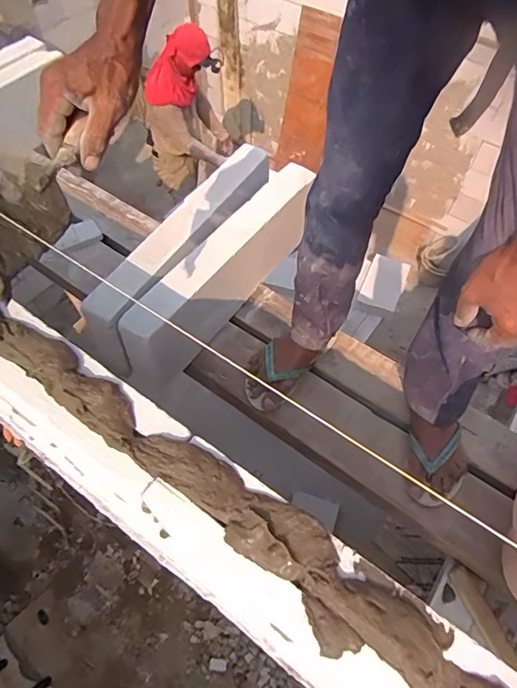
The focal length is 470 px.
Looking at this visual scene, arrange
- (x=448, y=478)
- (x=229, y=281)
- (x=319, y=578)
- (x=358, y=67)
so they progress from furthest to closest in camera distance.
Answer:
(x=229, y=281), (x=448, y=478), (x=358, y=67), (x=319, y=578)

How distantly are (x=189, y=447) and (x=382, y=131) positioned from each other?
1.414ft

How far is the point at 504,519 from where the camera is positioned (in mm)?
850

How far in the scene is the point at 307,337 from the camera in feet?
3.088

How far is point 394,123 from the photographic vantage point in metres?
0.565

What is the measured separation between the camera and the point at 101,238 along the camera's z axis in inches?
47.39

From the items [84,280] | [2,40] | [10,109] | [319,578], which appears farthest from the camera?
[2,40]

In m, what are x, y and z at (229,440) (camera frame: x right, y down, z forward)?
(-0.145, 0.479, 2.333)

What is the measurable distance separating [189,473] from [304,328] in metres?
0.573

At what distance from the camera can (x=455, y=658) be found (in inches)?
13.78

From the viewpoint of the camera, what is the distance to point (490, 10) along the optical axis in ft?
1.558

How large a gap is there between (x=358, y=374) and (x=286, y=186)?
449 millimetres

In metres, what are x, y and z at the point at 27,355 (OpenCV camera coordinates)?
(-0.226, 0.011, 0.462)

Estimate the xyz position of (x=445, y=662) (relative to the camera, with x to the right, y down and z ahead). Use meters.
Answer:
(0.137, 0.233, 0.345)

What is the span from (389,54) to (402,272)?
2.055 m

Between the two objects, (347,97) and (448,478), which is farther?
(448,478)

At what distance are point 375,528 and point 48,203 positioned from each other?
2.421 metres

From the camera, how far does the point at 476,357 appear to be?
69.2 centimetres

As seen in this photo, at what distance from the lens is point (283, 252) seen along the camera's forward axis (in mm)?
1137

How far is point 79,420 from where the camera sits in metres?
0.443

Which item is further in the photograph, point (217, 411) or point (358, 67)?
point (217, 411)

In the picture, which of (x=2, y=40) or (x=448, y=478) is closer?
(x=448, y=478)

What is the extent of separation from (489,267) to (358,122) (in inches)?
9.13
